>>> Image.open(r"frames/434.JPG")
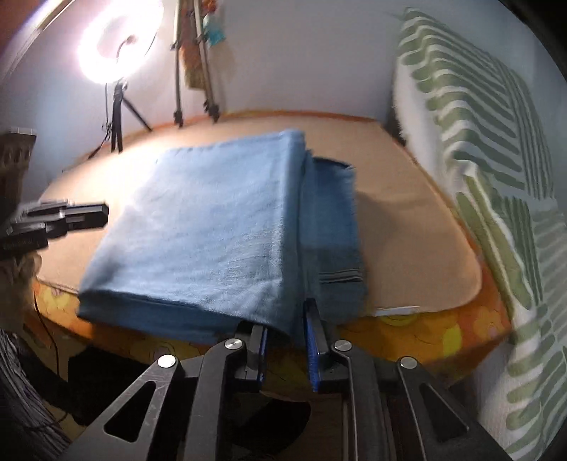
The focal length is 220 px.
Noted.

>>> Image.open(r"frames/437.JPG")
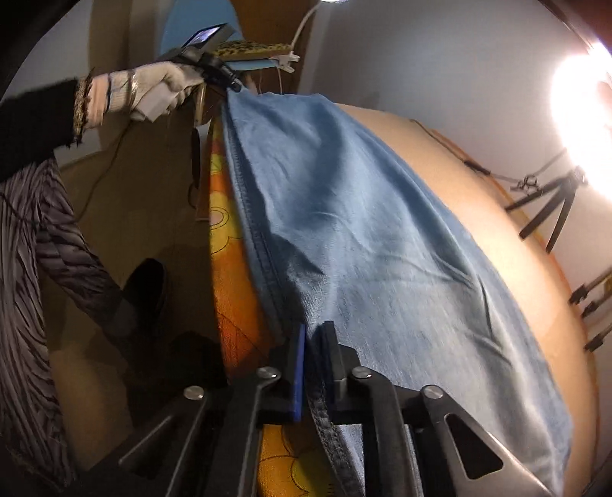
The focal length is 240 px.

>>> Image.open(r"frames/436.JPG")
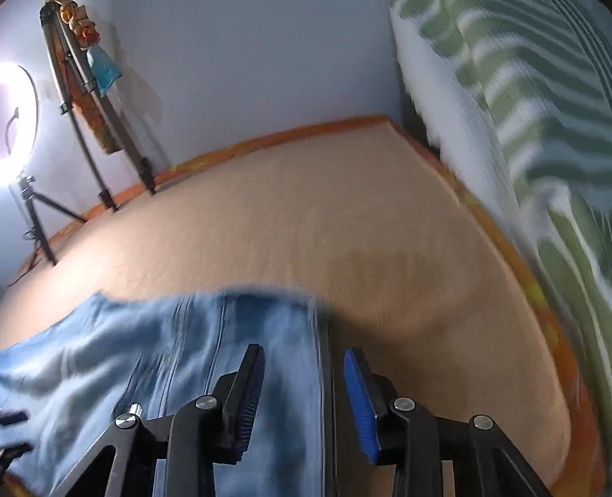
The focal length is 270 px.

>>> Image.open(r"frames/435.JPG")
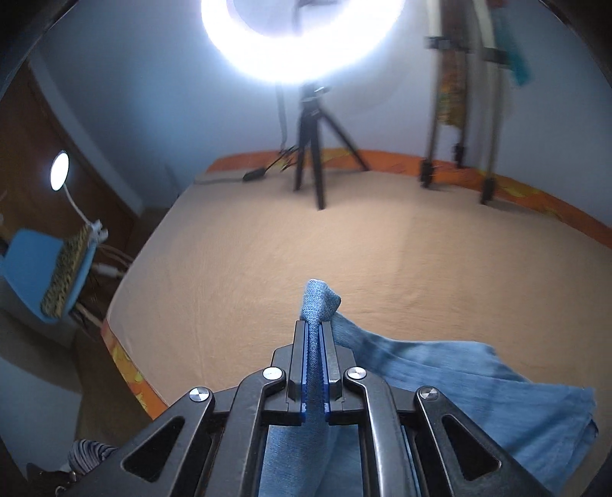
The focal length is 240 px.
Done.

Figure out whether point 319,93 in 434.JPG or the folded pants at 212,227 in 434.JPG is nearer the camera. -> The folded pants at 212,227 in 434.JPG.
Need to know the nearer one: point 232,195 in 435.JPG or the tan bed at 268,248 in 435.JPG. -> The tan bed at 268,248 in 435.JPG.
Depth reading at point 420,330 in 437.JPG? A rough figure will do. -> About 0.14 meters.
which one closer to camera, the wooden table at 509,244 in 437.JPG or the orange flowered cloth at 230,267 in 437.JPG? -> The orange flowered cloth.
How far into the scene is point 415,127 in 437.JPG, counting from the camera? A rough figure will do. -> About 0.44 meters.
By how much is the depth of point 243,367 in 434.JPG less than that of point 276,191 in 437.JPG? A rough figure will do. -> 0.11 meters.
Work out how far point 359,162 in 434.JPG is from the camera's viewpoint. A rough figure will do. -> About 0.34 meters.
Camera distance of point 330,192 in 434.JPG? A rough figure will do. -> About 0.22 meters.
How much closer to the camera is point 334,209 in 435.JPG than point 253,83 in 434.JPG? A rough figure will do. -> 0.12 meters.
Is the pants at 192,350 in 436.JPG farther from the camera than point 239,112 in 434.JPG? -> Nope.
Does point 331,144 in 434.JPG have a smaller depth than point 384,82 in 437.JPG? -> Yep.
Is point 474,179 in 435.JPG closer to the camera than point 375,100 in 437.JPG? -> Yep.
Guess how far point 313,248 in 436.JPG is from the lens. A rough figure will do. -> About 0.27 meters.
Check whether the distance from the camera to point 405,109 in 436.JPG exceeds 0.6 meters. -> Nope.
